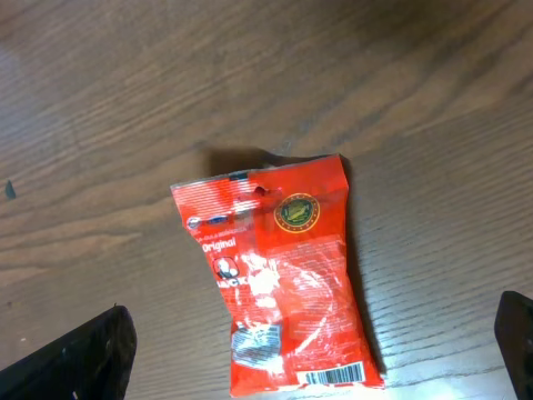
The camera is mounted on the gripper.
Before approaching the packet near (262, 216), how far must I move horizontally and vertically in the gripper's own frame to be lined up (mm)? Aligning the claw with the packet near (262, 216) in the gripper's frame takes 28 millimetres to the left and 35 millimetres down.
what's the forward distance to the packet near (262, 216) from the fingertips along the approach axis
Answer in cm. Estimated 13.4 centimetres.
